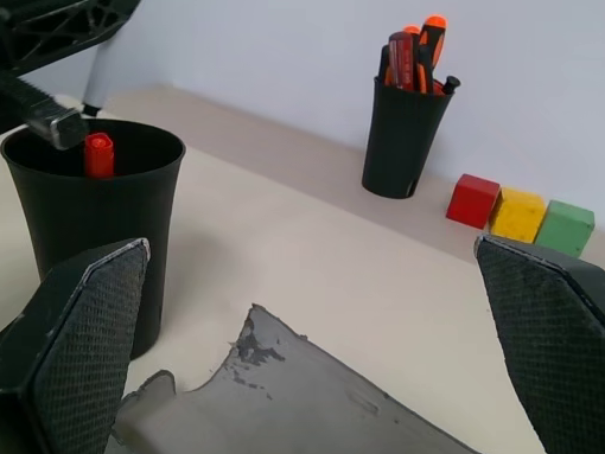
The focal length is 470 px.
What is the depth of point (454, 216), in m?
0.47
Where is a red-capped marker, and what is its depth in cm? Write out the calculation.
Position in the image: (99, 155)
Endpoints: (84, 155), (114, 155)
Span in pixels = 114 - 84 = 30 px
True span ≈ 1.1 cm
Distance = focal length * true span / span in pixels = 470 * 1.1 / 30 = 17.2 cm
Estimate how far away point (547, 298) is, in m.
0.08
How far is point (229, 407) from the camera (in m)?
0.23
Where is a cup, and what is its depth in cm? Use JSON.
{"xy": [100, 224], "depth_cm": 19.4}
